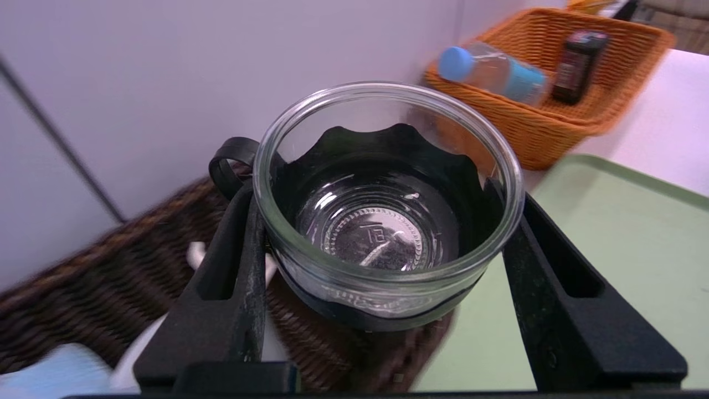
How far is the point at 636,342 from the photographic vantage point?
68mm

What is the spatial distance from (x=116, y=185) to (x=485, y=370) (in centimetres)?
27.8

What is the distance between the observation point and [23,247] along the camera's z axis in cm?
19.8

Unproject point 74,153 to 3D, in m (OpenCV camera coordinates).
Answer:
(-0.152, -0.024, 0.194)

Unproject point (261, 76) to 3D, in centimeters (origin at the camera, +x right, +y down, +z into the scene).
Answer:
(-6.4, -8.7, 25.7)

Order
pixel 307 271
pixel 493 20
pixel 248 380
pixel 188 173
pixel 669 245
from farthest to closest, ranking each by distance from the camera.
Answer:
pixel 493 20
pixel 669 245
pixel 188 173
pixel 307 271
pixel 248 380

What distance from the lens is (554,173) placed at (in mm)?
382

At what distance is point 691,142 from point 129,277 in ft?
1.900

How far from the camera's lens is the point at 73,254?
22.1 centimetres

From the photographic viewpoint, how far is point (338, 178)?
140 mm

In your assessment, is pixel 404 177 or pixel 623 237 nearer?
pixel 404 177

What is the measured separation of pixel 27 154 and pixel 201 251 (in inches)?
4.65

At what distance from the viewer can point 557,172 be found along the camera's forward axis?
38.4 cm

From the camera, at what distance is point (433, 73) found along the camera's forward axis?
400mm

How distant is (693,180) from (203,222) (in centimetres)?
47.8

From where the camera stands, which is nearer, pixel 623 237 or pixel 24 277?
pixel 24 277

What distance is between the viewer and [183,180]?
25.3 cm

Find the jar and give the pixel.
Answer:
[388,204]
